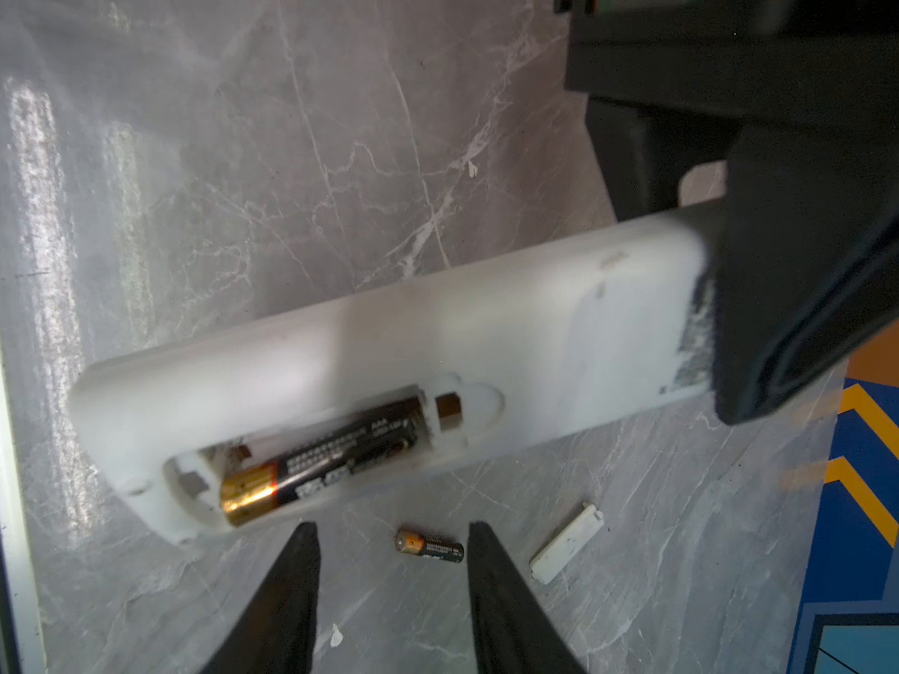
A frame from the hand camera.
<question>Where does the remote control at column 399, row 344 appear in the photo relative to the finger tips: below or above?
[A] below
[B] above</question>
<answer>[B]</answer>
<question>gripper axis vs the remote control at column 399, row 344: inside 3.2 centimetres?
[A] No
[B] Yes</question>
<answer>[A]</answer>
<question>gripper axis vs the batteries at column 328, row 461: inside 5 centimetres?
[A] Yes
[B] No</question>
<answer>[A]</answer>
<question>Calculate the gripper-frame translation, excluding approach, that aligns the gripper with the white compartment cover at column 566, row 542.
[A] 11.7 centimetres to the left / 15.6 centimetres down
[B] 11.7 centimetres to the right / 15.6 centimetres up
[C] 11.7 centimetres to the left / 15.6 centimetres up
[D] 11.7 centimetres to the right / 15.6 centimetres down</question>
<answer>[D]</answer>
